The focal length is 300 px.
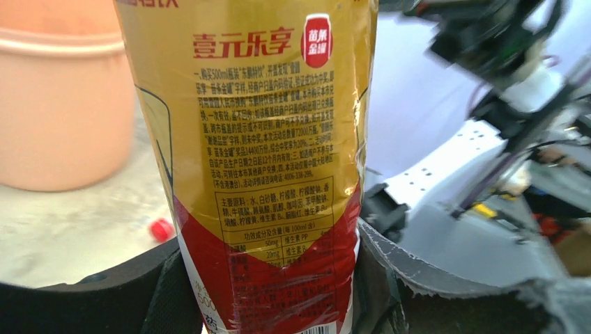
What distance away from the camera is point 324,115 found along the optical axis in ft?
0.227

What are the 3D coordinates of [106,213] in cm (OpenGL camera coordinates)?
(-29.1, -6.9, -45.0)

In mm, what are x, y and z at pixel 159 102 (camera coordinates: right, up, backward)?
(-30, 14, -64)

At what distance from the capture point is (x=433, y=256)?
24.46 inches

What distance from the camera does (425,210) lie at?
73.8 centimetres

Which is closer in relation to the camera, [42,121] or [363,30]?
[363,30]

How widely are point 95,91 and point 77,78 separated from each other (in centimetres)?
2.8

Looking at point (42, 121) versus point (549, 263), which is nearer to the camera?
point (42, 121)

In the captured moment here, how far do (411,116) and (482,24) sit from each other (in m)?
0.453

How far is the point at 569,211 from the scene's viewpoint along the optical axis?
1359mm

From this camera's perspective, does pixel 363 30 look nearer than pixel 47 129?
Yes

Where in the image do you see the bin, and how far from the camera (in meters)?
(63, 125), 0.373 meters

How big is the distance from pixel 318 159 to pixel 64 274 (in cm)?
44.1

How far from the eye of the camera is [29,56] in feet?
1.001

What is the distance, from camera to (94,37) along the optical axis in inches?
13.28

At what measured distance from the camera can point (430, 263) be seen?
1.987 feet

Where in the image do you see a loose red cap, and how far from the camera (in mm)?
(161, 229), 423 mm

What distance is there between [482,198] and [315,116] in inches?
31.84

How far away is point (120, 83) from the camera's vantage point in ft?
1.313
